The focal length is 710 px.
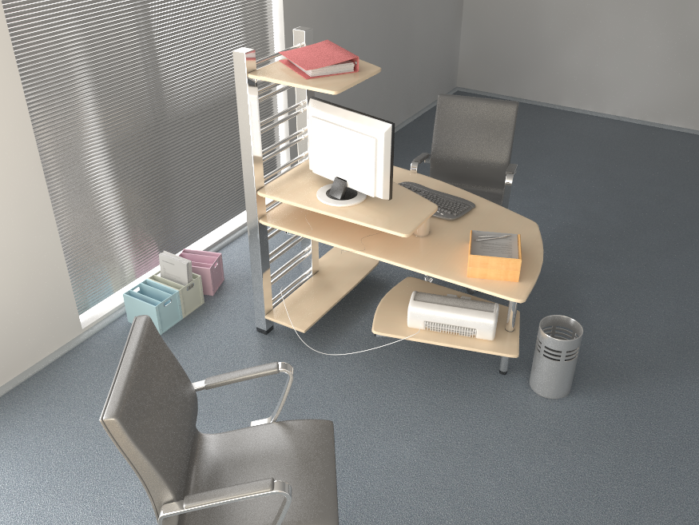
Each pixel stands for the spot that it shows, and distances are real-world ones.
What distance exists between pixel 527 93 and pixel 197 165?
13.5 feet

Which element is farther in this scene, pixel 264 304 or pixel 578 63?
pixel 578 63

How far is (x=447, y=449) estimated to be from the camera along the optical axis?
10.6 ft

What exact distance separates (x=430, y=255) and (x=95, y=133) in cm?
187

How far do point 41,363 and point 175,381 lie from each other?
1.69m

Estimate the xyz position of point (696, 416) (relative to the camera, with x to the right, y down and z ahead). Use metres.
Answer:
(1.69, 0.75, 3.41)

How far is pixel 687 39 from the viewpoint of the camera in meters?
6.28

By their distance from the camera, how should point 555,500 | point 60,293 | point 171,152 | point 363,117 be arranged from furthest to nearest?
point 171,152, point 60,293, point 363,117, point 555,500

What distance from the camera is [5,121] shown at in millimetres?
3192

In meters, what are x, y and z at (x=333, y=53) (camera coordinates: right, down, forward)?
(-0.07, -0.96, 3.26)

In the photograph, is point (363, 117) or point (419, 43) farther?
point (419, 43)

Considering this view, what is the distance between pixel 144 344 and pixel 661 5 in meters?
5.87

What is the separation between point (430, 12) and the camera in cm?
661

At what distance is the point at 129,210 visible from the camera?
409 cm

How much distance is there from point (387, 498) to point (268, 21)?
3170 millimetres

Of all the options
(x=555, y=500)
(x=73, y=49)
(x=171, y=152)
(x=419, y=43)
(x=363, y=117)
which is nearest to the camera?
(x=555, y=500)

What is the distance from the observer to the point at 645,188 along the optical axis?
5584 mm

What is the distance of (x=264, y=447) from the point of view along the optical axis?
8.32 ft

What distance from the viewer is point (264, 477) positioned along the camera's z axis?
2.42 meters

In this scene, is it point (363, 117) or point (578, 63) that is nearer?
point (363, 117)

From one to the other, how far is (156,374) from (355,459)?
4.06 ft

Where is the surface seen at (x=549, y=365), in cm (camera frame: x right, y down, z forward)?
(97, 50, 343)

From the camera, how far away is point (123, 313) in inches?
163
